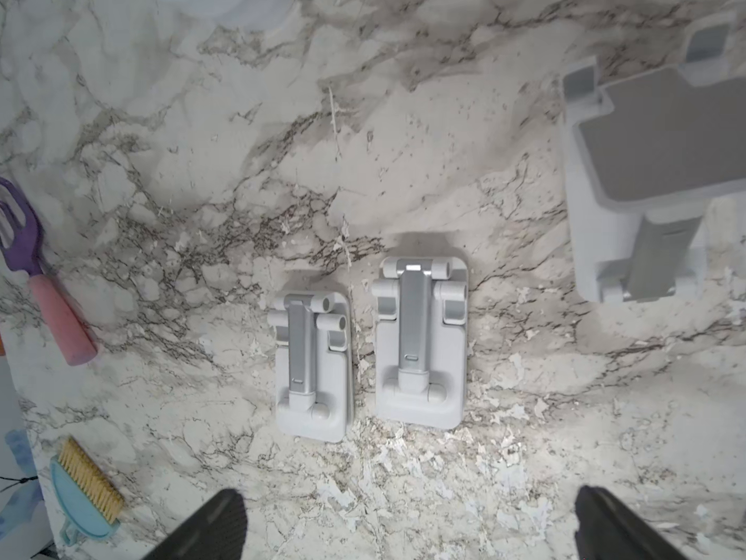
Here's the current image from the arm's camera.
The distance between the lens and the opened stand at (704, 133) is 0.125 m.
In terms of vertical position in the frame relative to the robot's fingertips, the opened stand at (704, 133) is further up.
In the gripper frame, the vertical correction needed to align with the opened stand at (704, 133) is 0.084 m up.
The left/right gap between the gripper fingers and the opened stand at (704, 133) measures 0.106 m to the right.
